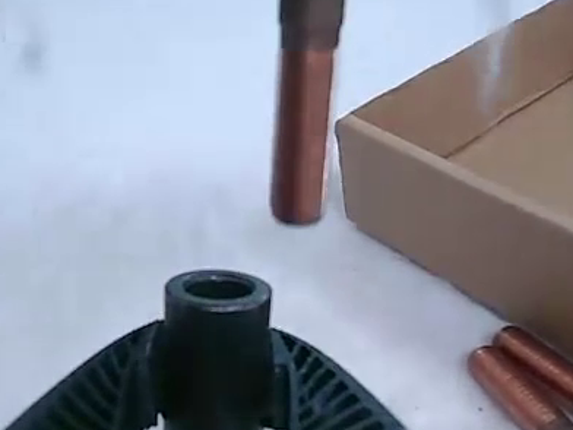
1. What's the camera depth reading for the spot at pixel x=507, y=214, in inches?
The spot at pixel x=507, y=214 sits about 6.9 inches away.
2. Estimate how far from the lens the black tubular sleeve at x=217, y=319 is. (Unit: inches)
About 4.5 inches from the camera.
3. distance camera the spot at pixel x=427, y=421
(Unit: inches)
I'd estimate 7.1 inches.
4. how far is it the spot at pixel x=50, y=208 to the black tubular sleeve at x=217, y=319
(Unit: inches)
It comes to 7.8 inches.
